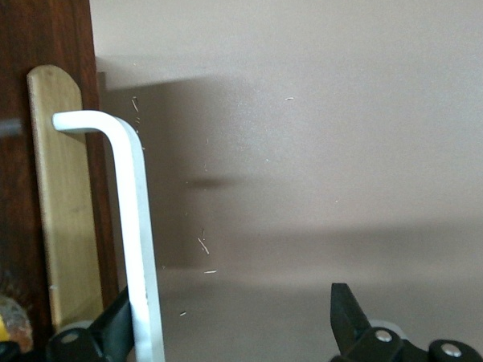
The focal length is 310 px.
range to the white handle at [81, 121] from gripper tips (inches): 4.4
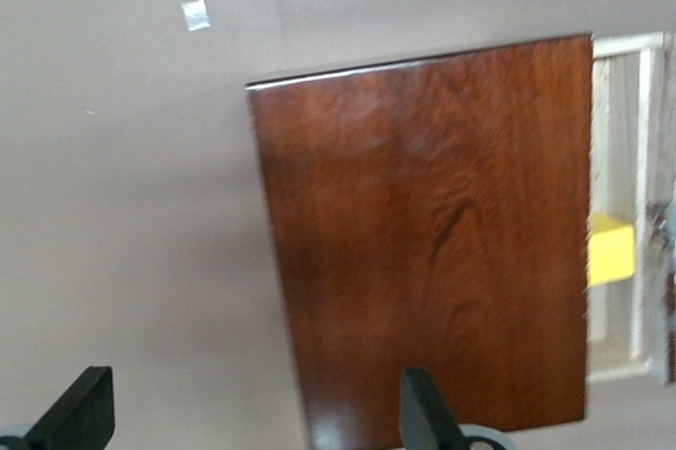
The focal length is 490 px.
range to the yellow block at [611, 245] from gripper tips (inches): 16.0
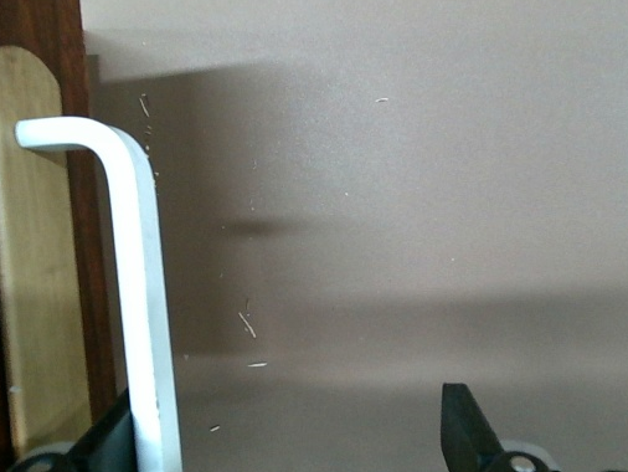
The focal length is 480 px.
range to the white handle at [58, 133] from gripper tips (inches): 4.4
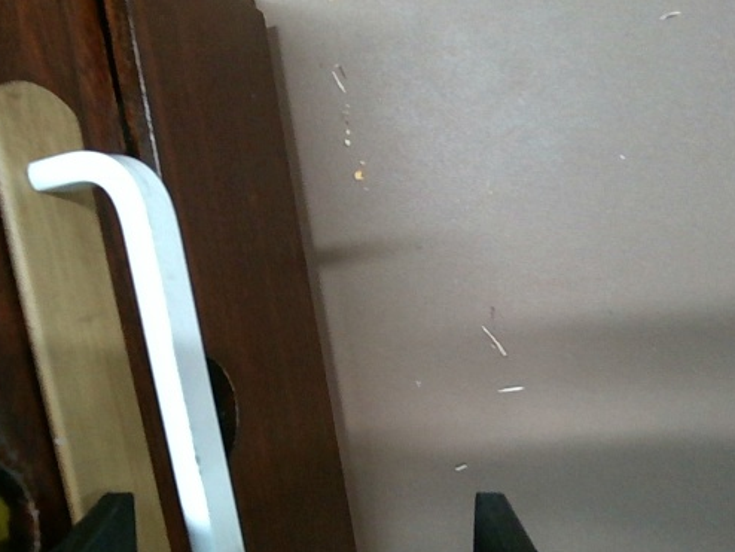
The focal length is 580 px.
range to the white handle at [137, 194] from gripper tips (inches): 3.8
